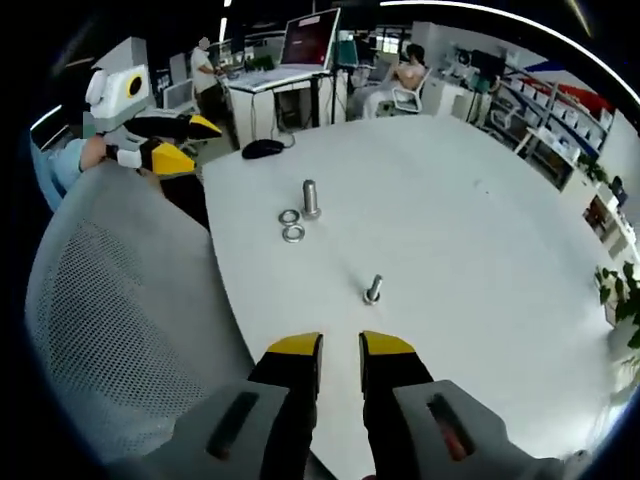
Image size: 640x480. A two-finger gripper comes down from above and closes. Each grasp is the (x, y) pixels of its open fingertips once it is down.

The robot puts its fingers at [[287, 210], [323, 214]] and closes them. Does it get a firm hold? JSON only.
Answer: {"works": false, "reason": "misses"}

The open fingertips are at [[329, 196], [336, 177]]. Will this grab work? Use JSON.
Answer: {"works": false, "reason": "misses"}

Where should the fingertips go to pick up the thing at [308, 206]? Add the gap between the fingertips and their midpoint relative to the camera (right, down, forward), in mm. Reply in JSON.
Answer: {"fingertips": [[300, 196], [320, 201]], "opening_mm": 34, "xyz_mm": [-37, -65, 329]}

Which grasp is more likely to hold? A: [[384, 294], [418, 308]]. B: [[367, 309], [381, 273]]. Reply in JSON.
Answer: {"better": "B", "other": "misses"}

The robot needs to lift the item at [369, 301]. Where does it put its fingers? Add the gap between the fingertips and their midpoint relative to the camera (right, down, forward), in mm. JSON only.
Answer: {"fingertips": [[360, 283], [389, 295]], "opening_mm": 37, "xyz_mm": [48, 58, 240]}

